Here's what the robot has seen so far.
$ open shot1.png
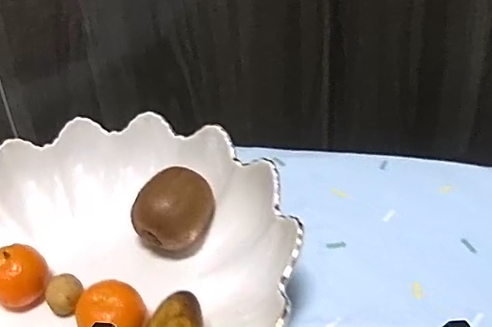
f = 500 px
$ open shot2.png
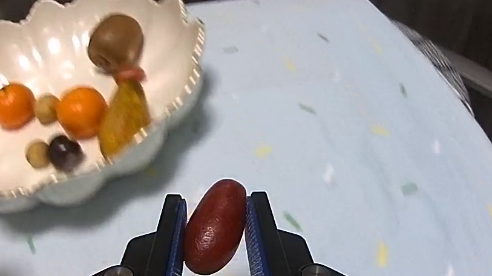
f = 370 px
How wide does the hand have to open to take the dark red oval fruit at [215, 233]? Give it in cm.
1.7cm
